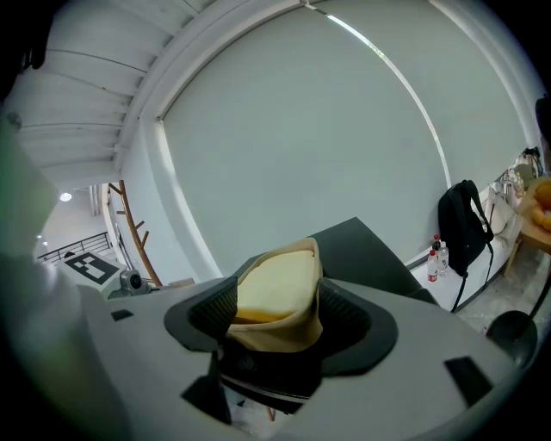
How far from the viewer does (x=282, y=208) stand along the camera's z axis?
739mm

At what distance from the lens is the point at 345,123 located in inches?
20.95

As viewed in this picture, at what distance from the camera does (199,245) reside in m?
0.926

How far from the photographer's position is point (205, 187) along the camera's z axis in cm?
87.9

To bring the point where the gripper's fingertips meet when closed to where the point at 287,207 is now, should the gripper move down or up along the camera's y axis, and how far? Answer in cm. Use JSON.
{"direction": "up", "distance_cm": 10.9}

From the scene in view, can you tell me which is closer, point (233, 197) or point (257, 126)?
point (257, 126)

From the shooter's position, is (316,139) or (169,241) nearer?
(316,139)

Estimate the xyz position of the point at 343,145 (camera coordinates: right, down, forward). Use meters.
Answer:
(0.335, -0.362, 0.566)

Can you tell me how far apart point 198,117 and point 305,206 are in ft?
3.418

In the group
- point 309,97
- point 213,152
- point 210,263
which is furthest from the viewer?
point 210,263

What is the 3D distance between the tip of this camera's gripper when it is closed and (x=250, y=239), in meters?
0.771

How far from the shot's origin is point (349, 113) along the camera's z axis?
511 millimetres

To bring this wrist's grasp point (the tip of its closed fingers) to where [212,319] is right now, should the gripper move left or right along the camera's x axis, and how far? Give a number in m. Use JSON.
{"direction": "left", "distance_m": 0.029}

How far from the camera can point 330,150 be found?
59.2cm

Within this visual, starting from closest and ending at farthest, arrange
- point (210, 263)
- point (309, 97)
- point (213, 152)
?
point (309, 97) < point (213, 152) < point (210, 263)

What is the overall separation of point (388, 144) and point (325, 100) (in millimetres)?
397

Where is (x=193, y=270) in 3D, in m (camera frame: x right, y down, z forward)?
(-0.606, 0.393, 0.819)

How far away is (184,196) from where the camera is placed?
0.966m

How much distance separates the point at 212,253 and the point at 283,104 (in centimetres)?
117.7

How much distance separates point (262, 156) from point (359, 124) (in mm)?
551

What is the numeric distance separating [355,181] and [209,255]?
3.695 feet

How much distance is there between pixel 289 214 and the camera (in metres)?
0.735

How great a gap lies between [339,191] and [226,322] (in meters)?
0.693

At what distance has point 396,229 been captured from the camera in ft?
1.872

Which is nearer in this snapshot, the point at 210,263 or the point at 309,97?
the point at 309,97

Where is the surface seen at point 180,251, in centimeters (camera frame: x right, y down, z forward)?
(-70.4, 24.9, 81.5)

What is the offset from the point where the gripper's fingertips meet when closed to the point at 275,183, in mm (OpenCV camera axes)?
(4, -239, 610)
